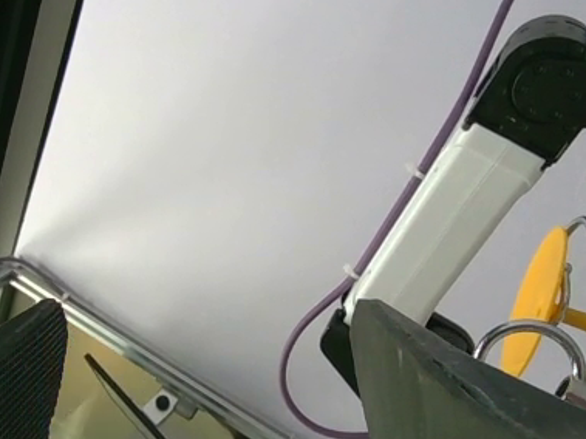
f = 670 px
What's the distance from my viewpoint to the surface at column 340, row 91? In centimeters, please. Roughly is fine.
The camera is 82 centimeters from the surface at column 340, row 91.
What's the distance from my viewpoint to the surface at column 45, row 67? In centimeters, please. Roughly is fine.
The camera is 266 centimeters from the surface at column 45, row 67.
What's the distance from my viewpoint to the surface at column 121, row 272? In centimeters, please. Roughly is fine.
The camera is 103 centimeters from the surface at column 121, row 272.
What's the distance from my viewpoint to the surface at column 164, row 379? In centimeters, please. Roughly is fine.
The camera is 103 centimeters from the surface at column 164, row 379.
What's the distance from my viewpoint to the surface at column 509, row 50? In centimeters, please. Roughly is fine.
The camera is 40 centimeters from the surface at column 509, row 50.
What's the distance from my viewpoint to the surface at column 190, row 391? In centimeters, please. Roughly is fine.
The camera is 102 centimeters from the surface at column 190, row 391.
